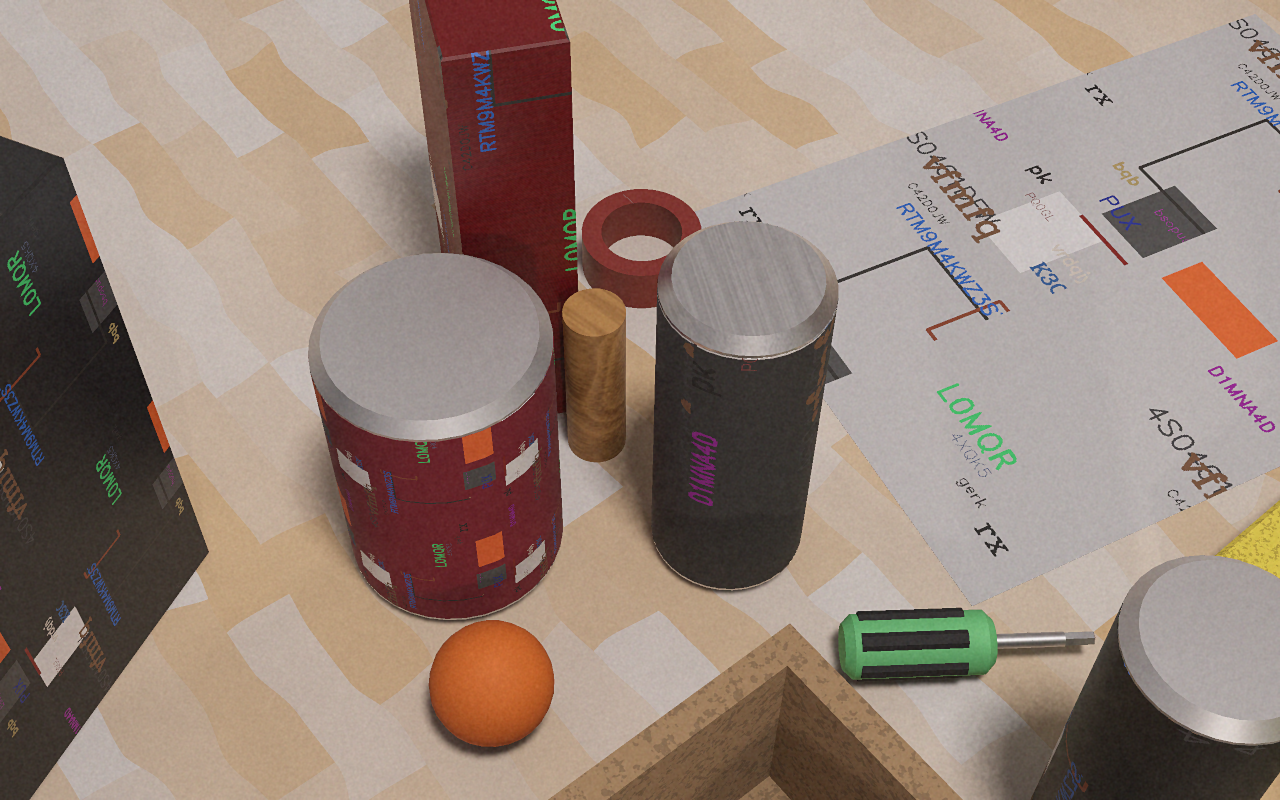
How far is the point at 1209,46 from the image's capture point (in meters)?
0.742

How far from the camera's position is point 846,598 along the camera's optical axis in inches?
22.05

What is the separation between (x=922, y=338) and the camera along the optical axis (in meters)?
0.633

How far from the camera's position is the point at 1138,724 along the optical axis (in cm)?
40.2

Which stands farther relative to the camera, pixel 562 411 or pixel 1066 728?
pixel 562 411

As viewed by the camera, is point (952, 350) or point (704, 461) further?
point (952, 350)

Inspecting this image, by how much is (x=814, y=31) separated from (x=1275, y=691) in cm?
43.6

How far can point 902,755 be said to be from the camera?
0.443 metres

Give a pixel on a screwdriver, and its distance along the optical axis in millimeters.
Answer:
(932, 643), 524 millimeters

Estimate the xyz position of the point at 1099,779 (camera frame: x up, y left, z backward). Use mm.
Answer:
(-101, -122, -431)

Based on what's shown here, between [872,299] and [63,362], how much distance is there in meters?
0.320

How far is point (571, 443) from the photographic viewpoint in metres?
0.594

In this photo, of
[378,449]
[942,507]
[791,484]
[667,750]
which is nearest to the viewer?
[667,750]

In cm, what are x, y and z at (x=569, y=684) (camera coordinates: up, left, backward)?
(-9.4, 2.3, -53.9)

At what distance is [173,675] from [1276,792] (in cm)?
36.0

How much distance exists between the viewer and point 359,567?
0.558 m

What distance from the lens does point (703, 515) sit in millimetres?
525

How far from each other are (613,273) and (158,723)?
0.236 m
